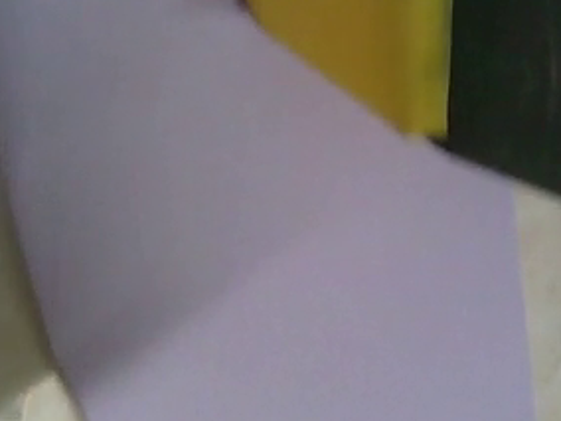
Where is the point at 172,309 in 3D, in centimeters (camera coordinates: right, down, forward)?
(-1.6, 1.5, 11.9)

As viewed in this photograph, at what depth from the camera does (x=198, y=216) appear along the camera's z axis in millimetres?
118

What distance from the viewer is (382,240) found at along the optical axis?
0.14 m

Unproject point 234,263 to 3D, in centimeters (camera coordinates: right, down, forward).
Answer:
(-0.7, 0.9, 12.4)

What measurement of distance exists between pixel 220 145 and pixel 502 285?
80mm

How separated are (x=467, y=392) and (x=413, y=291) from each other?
33mm

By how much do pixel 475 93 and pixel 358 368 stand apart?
0.238 feet

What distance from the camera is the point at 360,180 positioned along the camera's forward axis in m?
0.14

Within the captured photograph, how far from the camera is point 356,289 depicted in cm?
14.1

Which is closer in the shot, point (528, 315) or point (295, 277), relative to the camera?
point (295, 277)

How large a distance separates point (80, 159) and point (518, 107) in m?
0.06

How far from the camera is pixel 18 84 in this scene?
0.10m

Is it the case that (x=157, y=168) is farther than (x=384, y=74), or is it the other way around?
(x=157, y=168)

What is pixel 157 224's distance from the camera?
115 mm

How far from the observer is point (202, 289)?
4.78 inches

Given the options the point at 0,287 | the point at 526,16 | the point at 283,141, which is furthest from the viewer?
the point at 283,141

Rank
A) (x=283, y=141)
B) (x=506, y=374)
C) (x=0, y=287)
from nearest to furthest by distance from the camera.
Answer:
(x=0, y=287), (x=283, y=141), (x=506, y=374)

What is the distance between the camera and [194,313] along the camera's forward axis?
122 millimetres

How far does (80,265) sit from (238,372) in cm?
3.4

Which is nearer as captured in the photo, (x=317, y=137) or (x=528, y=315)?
(x=317, y=137)

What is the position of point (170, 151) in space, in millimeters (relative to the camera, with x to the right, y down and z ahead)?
(-16, -8, 114)

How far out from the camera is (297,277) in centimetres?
13.2

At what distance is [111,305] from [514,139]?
2.39 inches
